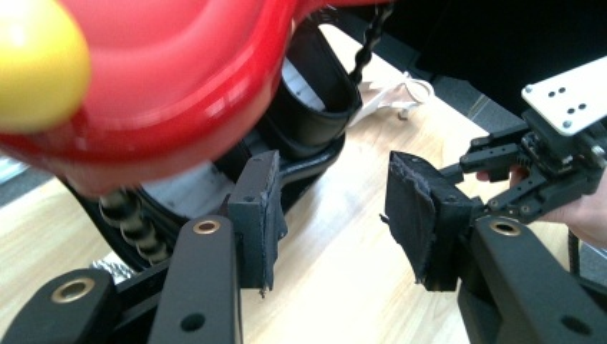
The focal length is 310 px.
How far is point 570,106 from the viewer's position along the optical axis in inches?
8.78

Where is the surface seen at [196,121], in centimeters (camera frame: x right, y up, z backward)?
(-3.4, 1.6, -9.8)

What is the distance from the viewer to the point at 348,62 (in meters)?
0.592

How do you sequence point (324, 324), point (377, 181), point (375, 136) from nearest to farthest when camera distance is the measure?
point (324, 324) → point (377, 181) → point (375, 136)

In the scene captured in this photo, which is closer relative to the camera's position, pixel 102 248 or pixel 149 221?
pixel 149 221

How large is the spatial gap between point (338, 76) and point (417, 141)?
27.5cm

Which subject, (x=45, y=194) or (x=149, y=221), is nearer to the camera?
(x=149, y=221)

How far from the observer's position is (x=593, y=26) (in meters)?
0.956

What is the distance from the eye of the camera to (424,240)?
0.271ft

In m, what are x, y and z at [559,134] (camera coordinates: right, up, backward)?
(0.188, 0.028, -0.227)

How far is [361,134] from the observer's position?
522mm

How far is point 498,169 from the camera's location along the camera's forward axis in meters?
0.301

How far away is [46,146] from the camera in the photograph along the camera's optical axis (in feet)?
0.274

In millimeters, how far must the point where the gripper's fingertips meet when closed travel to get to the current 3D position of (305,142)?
201

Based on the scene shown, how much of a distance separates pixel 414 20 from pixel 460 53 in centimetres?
30.8

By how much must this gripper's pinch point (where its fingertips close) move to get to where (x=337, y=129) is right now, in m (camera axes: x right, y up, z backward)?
(0.022, 0.042, -0.181)

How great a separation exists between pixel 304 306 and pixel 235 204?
1.084ft

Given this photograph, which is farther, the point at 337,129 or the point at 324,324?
the point at 324,324

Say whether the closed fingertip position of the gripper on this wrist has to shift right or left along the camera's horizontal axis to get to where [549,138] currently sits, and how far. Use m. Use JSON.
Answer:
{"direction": "right", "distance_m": 0.175}

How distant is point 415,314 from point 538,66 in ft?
3.795

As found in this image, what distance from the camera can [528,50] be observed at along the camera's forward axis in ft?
3.598

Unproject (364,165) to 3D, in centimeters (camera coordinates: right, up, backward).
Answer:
(9.5, 1.1, -49.0)

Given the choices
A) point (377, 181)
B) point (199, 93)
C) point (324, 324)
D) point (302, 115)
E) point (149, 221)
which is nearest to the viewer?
point (199, 93)

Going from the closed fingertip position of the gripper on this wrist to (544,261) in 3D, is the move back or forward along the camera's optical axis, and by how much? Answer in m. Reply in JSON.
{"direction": "back", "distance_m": 0.053}

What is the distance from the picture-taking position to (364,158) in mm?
496

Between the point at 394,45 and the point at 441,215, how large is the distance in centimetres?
172.0

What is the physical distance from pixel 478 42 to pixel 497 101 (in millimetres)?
273
